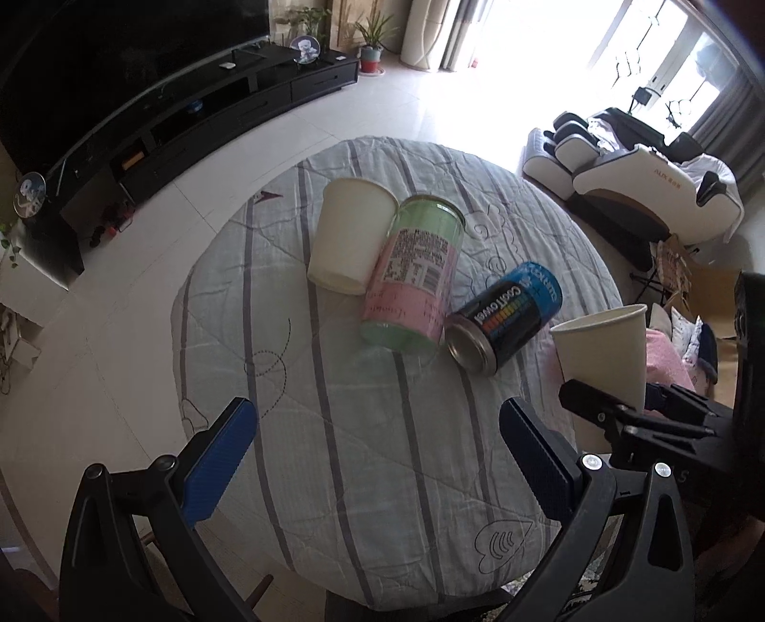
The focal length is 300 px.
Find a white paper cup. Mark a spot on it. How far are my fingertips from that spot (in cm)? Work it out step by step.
Where the fingertips would meet: pixel (375, 391), depth ≈ 13.1 cm
White paper cup: pixel (357, 215), depth ≈ 23.3 cm
Forward = object depth - fingertip depth = 23.3 - 13.1 = 10.2 cm
Right of the fingertips ≈ -1.5 cm
Down from the fingertips ≈ -11.7 cm
Straight-line distance = √(forward² + right² + down²) = √(10.2² + (-1.5)² + (-11.7)²) = 15.6 cm
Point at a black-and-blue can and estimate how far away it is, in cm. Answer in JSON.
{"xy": [500, 320], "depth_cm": 21.9}
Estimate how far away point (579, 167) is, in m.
1.168
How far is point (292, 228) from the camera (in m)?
0.287
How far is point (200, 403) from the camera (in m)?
0.218
